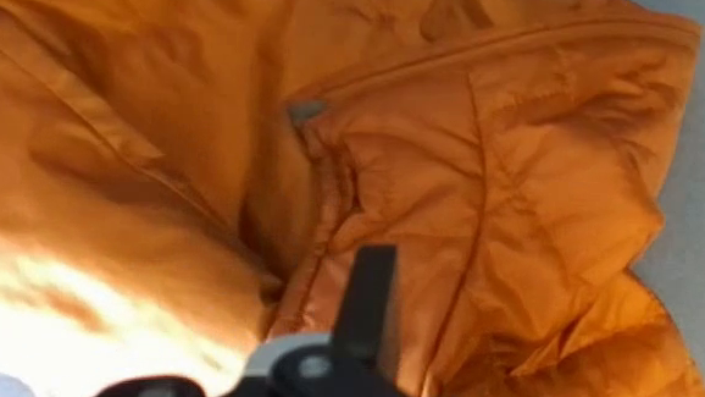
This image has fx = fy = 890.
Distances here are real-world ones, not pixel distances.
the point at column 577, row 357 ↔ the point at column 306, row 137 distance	14.1 centimeters
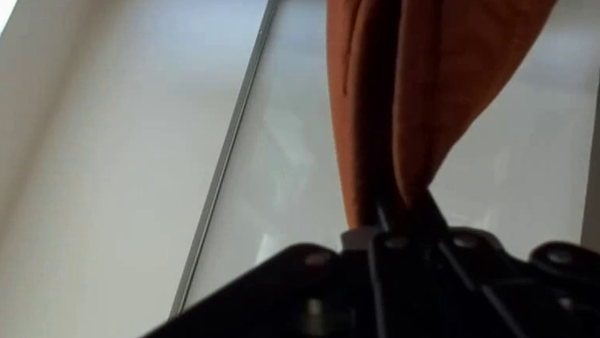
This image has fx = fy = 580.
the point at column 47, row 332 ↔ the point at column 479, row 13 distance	169.0 centimeters
